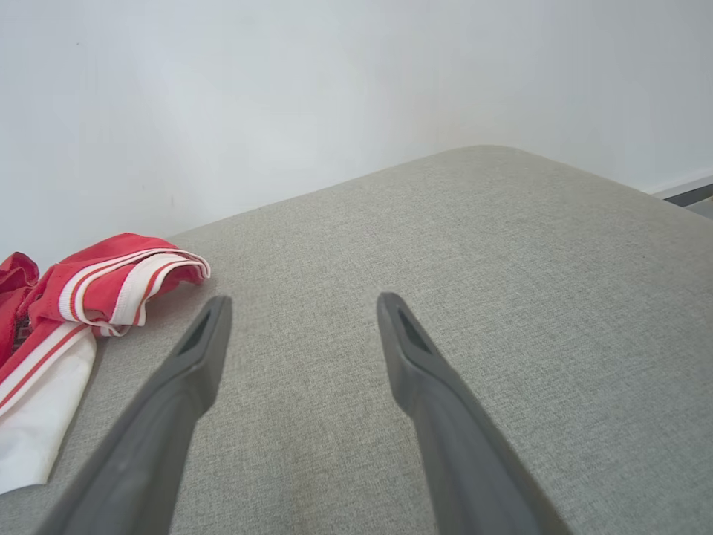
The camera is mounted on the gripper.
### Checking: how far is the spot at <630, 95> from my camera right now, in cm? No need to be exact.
70

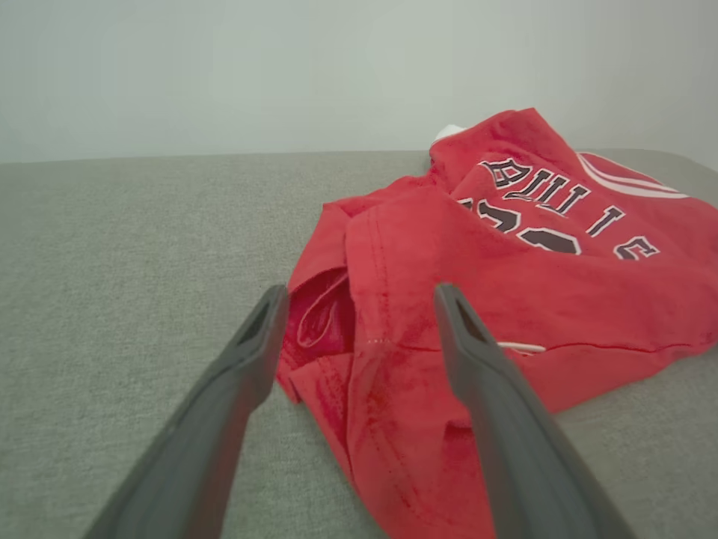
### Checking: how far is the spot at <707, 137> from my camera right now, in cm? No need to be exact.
74

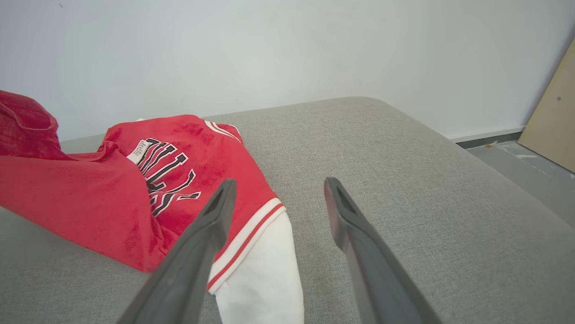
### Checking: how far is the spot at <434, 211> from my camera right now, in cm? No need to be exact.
23

